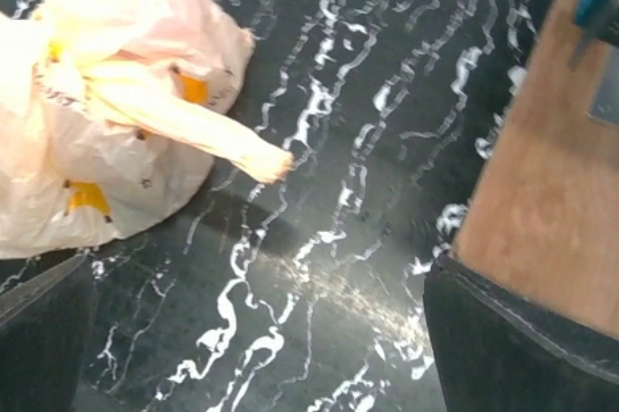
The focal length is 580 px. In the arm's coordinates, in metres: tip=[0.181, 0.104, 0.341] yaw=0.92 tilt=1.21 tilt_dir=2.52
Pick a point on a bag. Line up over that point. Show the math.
Bag: at (98, 84)
Going straight down, the gripper lands at: (292, 351)
Gap right in the image ≈ -0.125 m
Gap up in the image ≈ 0.170 m
Image right, in the arm's axes = (cos(yaw), sin(yaw)) = (cos(0.92), sin(0.92)) = (0.606, 0.796)
Image up, in the arm's axes = (-sin(yaw), cos(yaw)) = (-0.796, 0.606)
Move = gap right × image right + gap up × image up = -0.125 × (0.606, 0.796) + 0.170 × (-0.796, 0.606) = (-0.211, 0.004) m
Goal = tip + move = (0.181, 0.104) + (-0.211, 0.004) = (-0.030, 0.108) m
Distance to move = √((-0.211)² + 0.004²) = 0.211 m
Lined up to begin with (within 0.02 m)? 0.211 ≥ 0.02, so no
